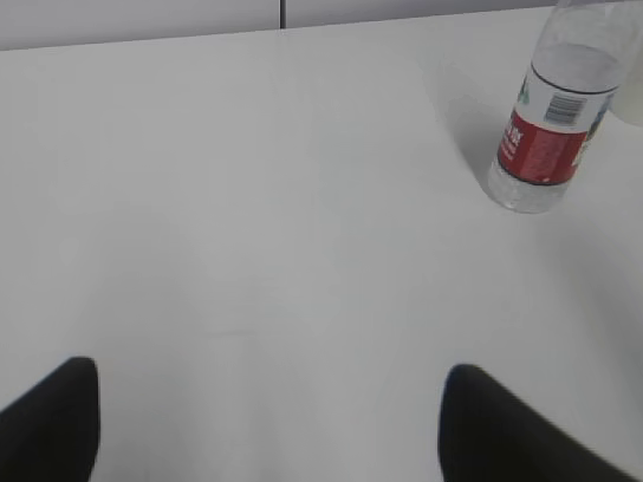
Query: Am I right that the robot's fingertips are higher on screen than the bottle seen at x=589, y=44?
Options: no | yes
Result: no
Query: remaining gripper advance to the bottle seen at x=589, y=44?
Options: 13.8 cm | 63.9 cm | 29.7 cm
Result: 29.7 cm
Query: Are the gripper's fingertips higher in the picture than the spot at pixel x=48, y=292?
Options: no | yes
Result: no
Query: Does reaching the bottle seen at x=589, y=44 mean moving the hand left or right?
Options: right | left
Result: right
